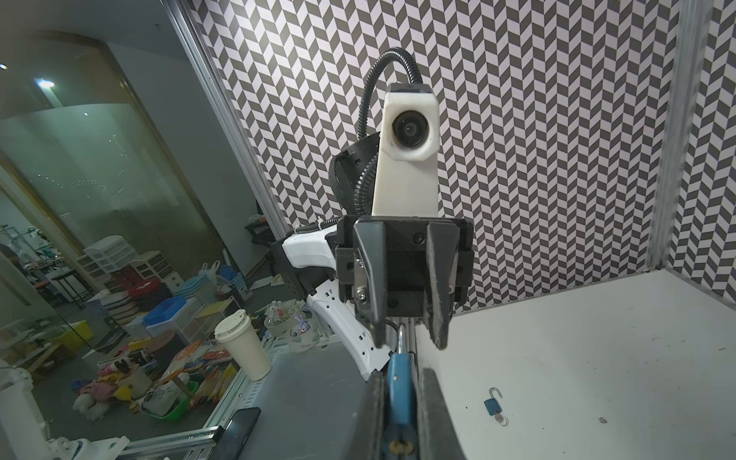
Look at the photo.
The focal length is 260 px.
### Is it more than 1.1m from the camera to point (423,38)?
[1] No
[2] Yes
1

### How far do you reckon point (560,445) is from the lock @ (399,386)?
[1] 0.53m
[2] 0.88m
1

### What is the depth value of the lock @ (399,386)?
[1] 0.02m
[2] 0.08m
[3] 0.05m
[4] 0.03m
2

### distance point (423,38) and point (352,423)
[1] 0.31m
[2] 1.26m
[3] 0.50m
[4] 0.79m
4

### How much distance separates the camera from point (560,445)?
[1] 0.68m
[2] 0.44m
[3] 0.18m
[4] 0.28m
2

### Nearer to camera: point (329,148), or point (424,117)?
[1] point (329,148)
[2] point (424,117)
2

### Judging from the image, how far is point (508,400) from point (577,396)?
[1] 0.18m
[2] 0.13m
2

### How far back from the lens is point (577,396)?
[1] 0.97m
[2] 0.50m
[3] 3.64m
[4] 1.88m
2

